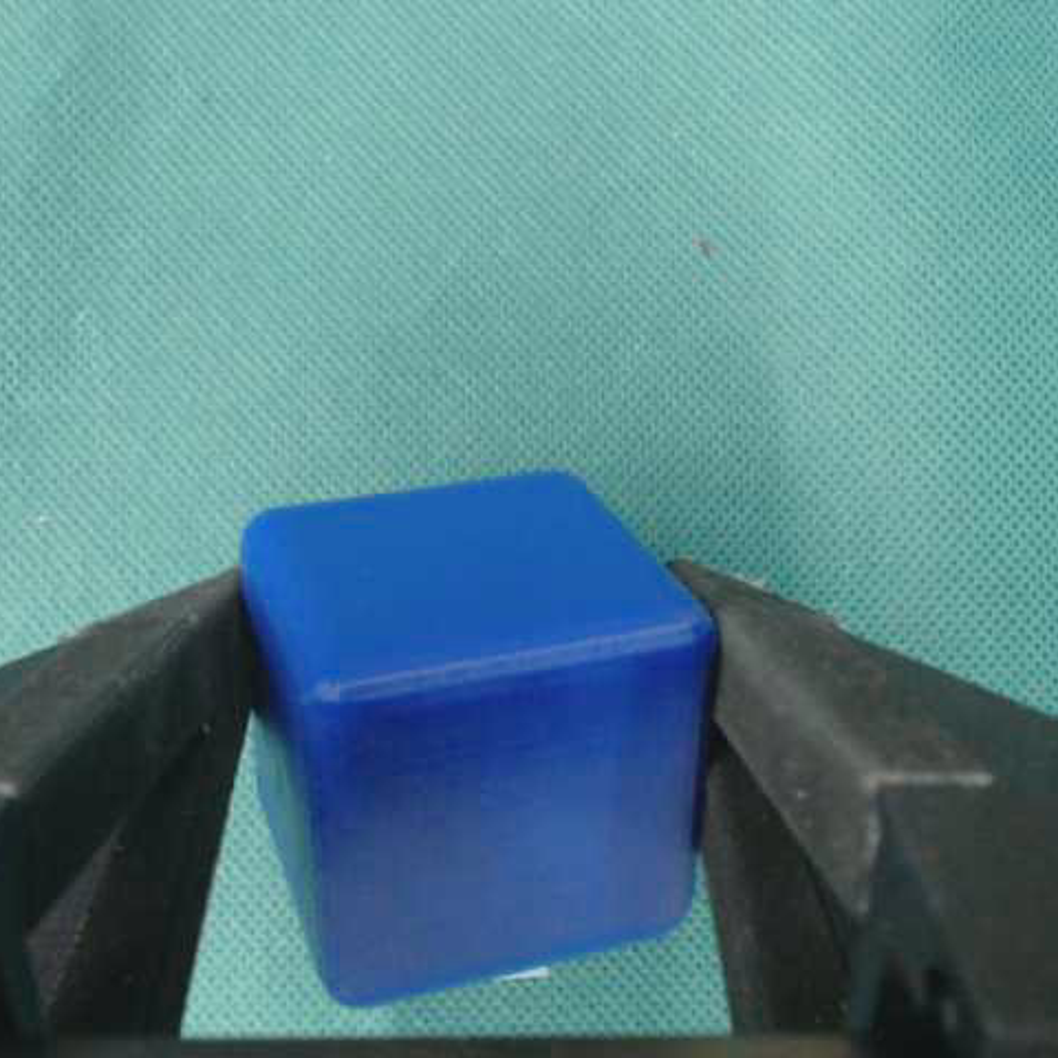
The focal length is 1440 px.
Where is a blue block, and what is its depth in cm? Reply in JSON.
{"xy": [479, 739], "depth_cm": 12.7}
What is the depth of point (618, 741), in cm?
13.2
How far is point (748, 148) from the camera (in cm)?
20.4
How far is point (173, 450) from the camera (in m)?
0.19
